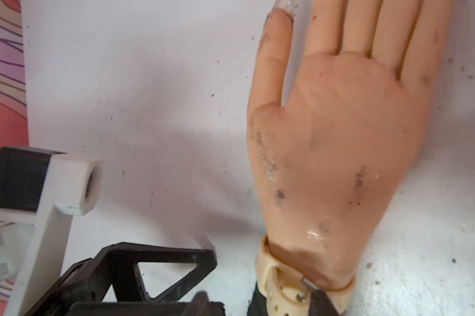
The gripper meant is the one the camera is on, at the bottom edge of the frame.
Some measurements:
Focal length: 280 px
Is the gripper's aim off the beige strap seen at [284, 288] by no more than 0.022 meters?
A: No
B: Yes
A

What is the remaining forward travel for the fingers to reach the beige strap seen at [284, 288]?
A: 0.068 meters
B: 0.033 meters
B

